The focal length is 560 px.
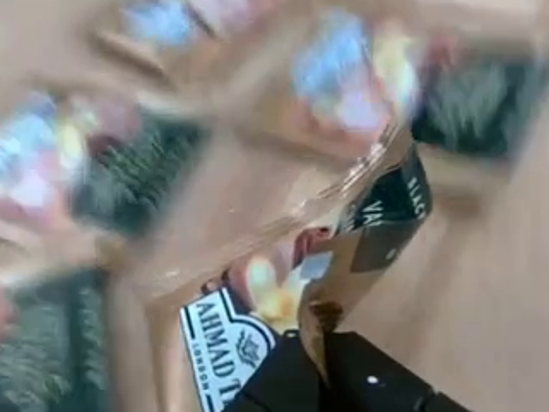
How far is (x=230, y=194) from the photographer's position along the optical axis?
6.13 inches

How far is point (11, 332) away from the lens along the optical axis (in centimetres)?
13.7

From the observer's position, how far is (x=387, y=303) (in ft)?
0.422

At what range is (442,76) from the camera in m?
0.168

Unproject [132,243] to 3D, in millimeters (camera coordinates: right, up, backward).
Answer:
(-39, -10, -150)

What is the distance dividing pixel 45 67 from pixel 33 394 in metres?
0.131

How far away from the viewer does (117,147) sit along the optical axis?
0.173m

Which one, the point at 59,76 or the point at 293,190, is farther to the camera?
the point at 59,76

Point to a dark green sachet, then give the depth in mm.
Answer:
(303, 272), 118 mm

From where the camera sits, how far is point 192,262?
14.4cm

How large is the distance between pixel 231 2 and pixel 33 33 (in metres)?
0.083

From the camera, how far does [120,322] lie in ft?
0.447

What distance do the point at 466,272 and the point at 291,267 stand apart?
0.042 metres

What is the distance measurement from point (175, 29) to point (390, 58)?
0.079 m

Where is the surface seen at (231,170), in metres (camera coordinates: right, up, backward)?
(-0.012, 0.010, -0.161)

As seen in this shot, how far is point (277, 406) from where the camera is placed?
0.228 feet

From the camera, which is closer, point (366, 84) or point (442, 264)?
point (442, 264)

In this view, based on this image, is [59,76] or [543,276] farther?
[59,76]
